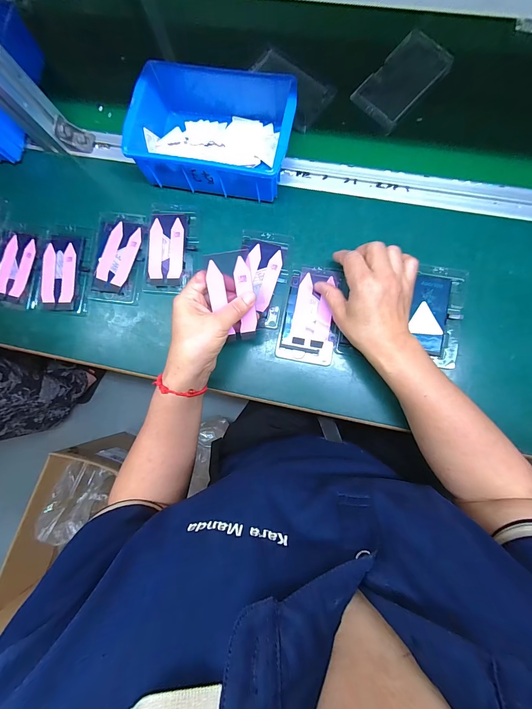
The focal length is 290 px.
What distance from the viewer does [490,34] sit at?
1.323 ft

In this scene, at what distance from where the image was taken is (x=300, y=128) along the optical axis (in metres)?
0.41

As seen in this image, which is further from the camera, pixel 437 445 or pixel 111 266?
pixel 111 266

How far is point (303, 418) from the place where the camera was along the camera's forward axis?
49.1cm

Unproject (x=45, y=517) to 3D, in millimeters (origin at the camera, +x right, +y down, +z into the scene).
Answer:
(-617, 457, 819)

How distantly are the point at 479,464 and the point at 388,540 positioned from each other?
0.477 ft

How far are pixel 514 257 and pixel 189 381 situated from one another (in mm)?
435

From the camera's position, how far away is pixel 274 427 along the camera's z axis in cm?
49.6

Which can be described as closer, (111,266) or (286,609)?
(286,609)

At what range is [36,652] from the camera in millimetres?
146

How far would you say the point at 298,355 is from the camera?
15.25 inches

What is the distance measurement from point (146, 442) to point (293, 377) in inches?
7.63

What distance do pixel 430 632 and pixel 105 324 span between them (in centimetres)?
45.2

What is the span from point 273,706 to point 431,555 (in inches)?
5.68

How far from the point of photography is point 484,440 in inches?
11.55

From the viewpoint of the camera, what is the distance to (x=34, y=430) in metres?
0.99

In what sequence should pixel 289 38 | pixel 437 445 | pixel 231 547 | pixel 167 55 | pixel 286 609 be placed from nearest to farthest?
pixel 286 609, pixel 231 547, pixel 437 445, pixel 289 38, pixel 167 55

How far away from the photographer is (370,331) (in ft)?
1.02

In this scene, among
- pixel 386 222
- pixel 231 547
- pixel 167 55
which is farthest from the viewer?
pixel 167 55

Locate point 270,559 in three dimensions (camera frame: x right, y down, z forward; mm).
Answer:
(3, 135, 192)

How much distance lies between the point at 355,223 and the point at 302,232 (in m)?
0.07

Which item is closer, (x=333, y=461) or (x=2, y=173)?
(x=333, y=461)

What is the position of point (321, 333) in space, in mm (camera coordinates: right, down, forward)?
(72, -27, 379)
